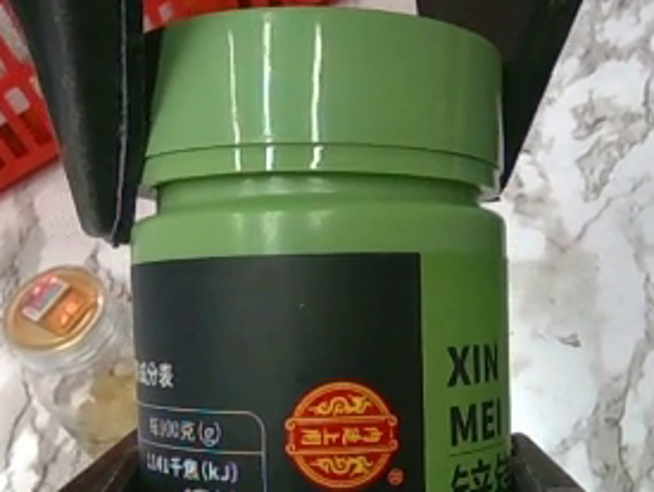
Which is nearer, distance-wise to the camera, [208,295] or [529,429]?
[208,295]

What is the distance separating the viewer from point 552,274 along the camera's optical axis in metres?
0.42

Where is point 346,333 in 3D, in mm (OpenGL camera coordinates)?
(2, -10, -101)

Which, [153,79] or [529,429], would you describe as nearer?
[153,79]

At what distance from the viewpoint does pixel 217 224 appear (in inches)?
4.09

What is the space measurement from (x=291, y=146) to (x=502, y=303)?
0.113 ft

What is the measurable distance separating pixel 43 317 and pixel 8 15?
0.615ft

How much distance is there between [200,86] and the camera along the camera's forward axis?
106mm

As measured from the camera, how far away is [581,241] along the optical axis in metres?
0.43

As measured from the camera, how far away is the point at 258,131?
103mm

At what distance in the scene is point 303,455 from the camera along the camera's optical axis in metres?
0.10

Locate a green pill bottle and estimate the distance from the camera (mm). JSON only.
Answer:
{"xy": [319, 450], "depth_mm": 100}

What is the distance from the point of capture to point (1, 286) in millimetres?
487

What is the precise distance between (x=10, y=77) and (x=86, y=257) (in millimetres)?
96

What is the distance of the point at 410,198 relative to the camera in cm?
10.6

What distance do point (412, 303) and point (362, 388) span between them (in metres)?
0.01

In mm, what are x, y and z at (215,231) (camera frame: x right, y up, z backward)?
(-12, 1, -104)

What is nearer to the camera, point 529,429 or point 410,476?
point 410,476
